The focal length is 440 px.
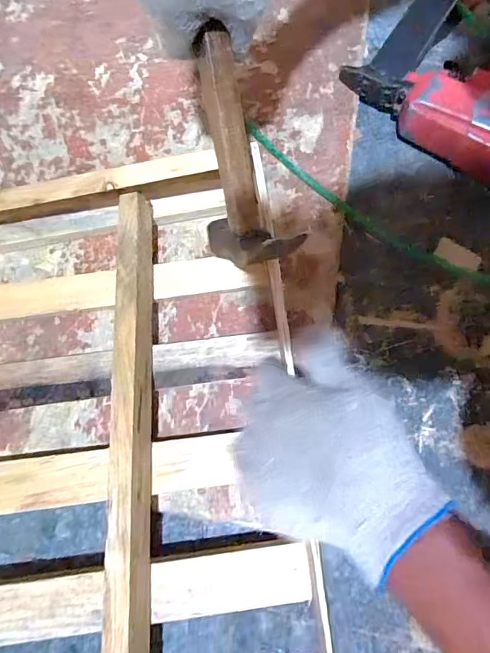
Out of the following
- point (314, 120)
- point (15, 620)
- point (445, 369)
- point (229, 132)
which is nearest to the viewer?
point (229, 132)

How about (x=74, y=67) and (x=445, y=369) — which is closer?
(x=445, y=369)

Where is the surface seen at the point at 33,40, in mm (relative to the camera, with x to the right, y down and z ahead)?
(-264, -359, 530)

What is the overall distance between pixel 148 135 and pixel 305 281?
0.807 feet

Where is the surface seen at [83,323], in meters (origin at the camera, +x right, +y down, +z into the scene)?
(-0.155, -0.006, 0.445)

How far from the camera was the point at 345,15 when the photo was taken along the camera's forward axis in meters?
0.512

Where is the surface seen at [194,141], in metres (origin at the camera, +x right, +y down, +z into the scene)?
(-0.056, -0.210, 0.479)

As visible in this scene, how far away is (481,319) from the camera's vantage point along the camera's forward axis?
0.432 m

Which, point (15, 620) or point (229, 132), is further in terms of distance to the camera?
point (15, 620)

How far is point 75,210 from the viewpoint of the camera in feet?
1.462

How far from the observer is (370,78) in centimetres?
45.3

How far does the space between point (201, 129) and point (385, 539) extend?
0.425m

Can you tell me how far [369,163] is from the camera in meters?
0.467

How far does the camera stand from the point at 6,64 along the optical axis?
1.723 feet

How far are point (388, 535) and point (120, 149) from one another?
1.455ft

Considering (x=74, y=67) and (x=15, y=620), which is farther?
(x=74, y=67)

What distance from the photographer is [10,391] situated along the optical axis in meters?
0.412

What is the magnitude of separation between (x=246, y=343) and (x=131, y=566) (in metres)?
0.181

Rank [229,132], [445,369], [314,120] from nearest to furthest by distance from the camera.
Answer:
[229,132]
[445,369]
[314,120]

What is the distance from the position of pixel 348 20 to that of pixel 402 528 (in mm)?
562

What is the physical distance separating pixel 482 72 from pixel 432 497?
44.5 centimetres

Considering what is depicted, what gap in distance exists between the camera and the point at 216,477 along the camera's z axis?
1.261 feet

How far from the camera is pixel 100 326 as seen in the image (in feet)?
1.455
